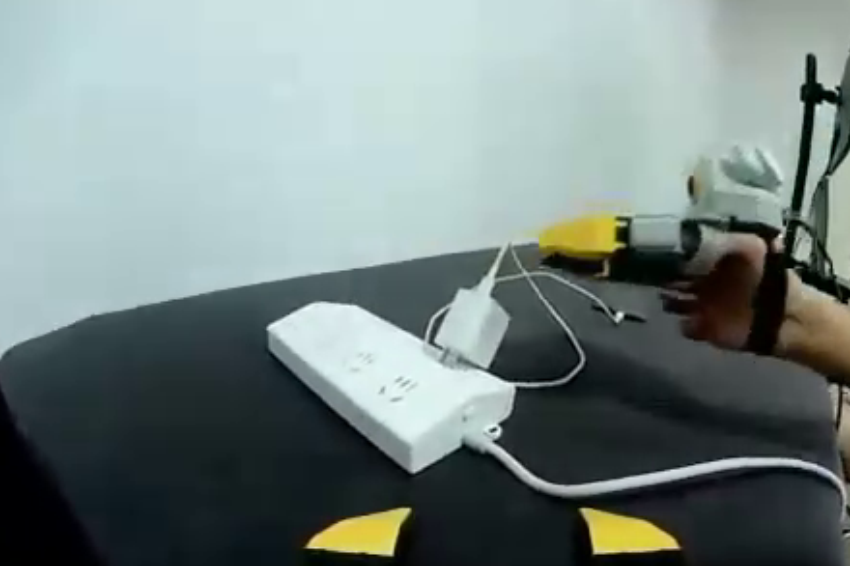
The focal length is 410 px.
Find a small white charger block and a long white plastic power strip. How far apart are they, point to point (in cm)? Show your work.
Small white charger block: at (478, 327), depth ≈ 28.1 cm
Long white plastic power strip: at (377, 379), depth ≈ 26.8 cm
Gap across the image ≈ 7.6 cm
Depth gap = 28.1 - 26.8 = 1.3 cm
Distance = √(gap across the image² + depth gap²) = √(7.6² + 1.3²) = 7.7 cm
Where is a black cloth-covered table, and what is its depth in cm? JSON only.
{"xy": [207, 447], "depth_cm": 21.7}
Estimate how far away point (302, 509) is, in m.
0.192
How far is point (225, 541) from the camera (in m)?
0.157
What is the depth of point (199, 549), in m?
0.148
